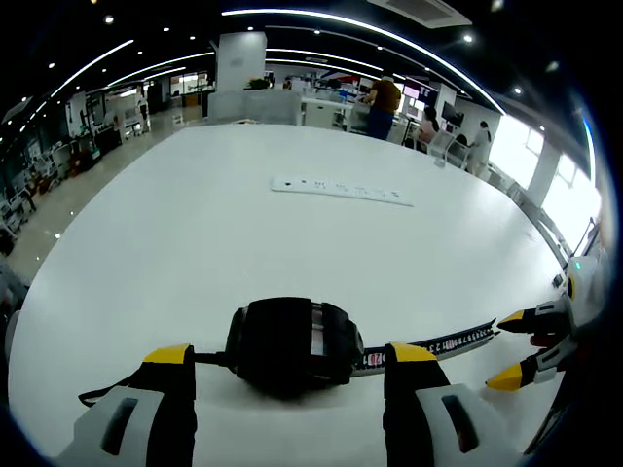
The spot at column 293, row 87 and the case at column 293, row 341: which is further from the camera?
the spot at column 293, row 87
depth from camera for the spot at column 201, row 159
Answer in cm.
about 44.4 cm
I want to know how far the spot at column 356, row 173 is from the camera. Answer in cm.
about 45.7 cm
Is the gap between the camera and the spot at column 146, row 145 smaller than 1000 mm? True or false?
false
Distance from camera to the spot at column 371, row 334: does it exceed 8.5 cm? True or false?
true
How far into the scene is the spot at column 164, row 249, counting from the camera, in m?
about 0.229 m
